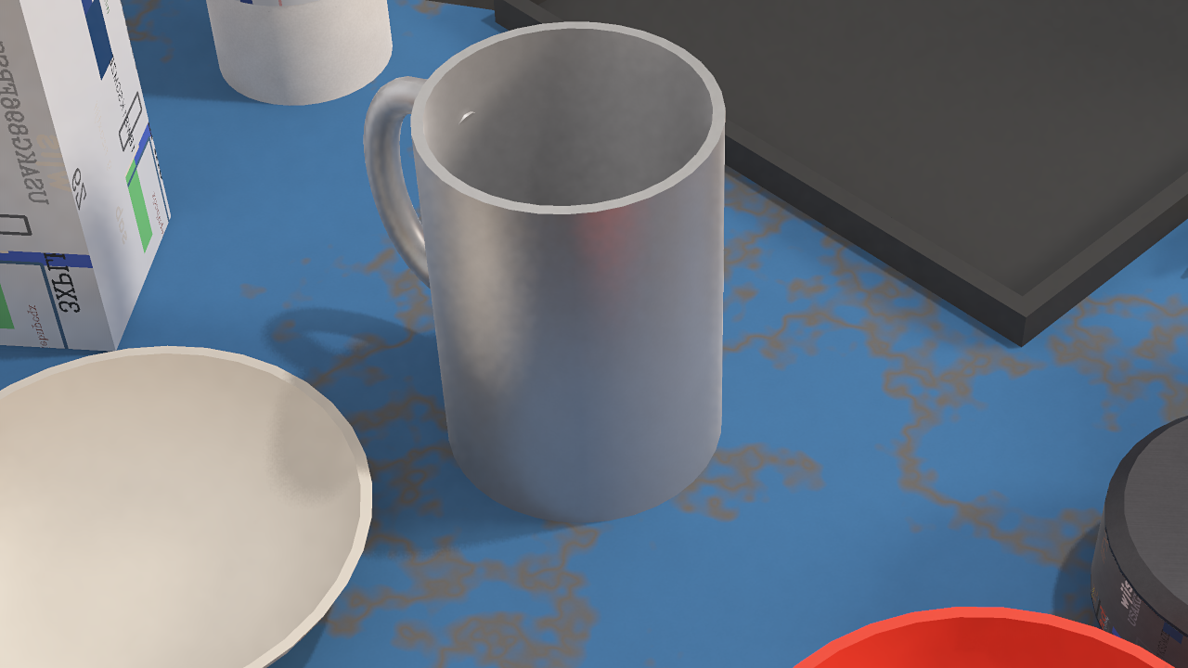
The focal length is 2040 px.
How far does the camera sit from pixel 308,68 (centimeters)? 67.4 centimetres
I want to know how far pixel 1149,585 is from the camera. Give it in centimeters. 48.0 centimetres
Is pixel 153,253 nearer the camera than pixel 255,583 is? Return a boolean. false
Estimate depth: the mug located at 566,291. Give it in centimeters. 48.7 centimetres
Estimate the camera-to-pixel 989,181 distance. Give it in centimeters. 63.7 centimetres
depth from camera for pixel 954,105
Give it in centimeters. 66.6 centimetres
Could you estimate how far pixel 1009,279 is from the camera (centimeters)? 60.4 centimetres
